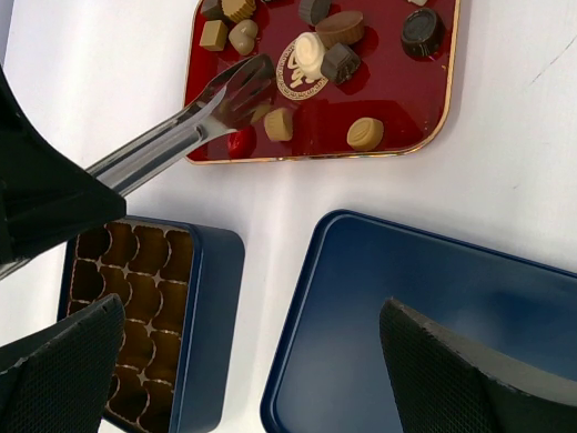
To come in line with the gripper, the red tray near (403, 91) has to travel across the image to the left.
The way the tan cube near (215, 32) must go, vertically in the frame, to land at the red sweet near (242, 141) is down.
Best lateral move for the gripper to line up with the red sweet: left.
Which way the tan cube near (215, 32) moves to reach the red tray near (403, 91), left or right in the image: right.
